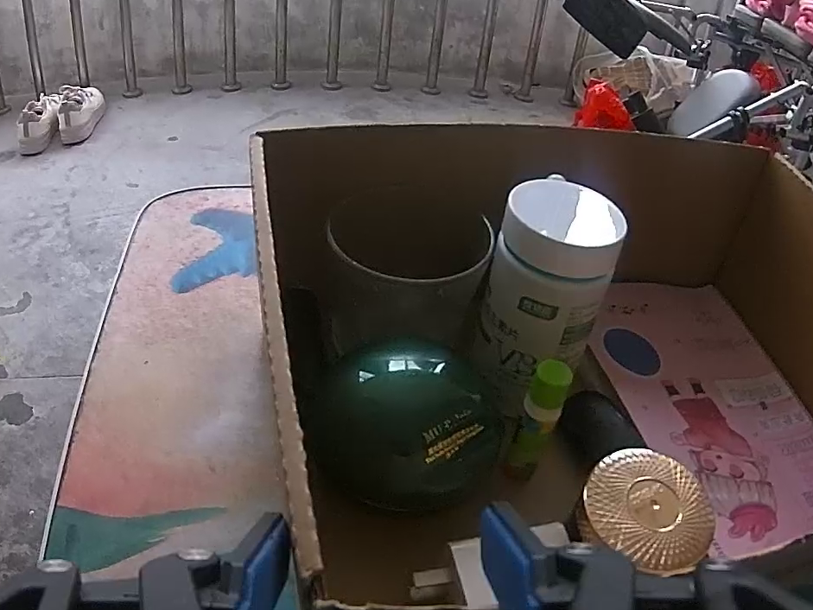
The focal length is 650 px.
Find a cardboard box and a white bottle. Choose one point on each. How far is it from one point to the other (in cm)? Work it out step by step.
Cardboard box: pixel (724, 216), depth ≈ 39.1 cm
White bottle: pixel (561, 239), depth ≈ 26.1 cm
Gap in the image plane ≈ 16.5 cm
Depth gap = 39.1 - 26.1 = 13.0 cm
Distance = √(gap in the image plane² + depth gap²) = √(16.5² + 13.0²) = 21.0 cm
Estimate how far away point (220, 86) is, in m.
1.79
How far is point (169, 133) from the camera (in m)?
1.56
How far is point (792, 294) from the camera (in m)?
0.36
